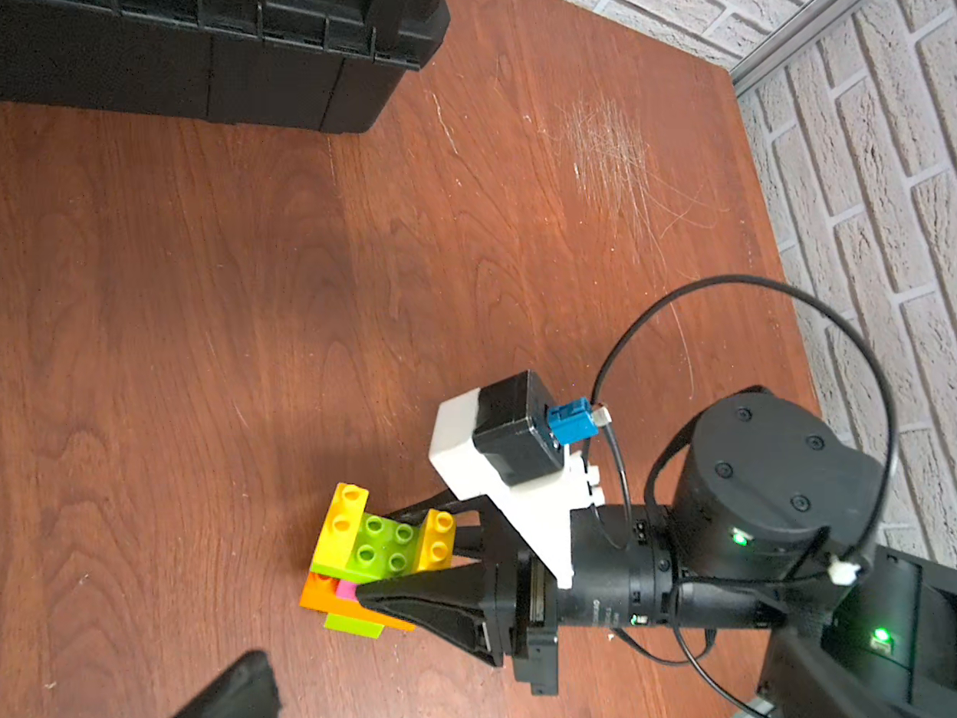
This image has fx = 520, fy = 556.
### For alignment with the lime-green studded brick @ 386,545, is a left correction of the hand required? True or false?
true

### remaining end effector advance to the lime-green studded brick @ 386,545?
approximately 0.156 metres

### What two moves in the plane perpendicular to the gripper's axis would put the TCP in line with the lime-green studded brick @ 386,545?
left: 0.082 metres, down: 0.126 metres

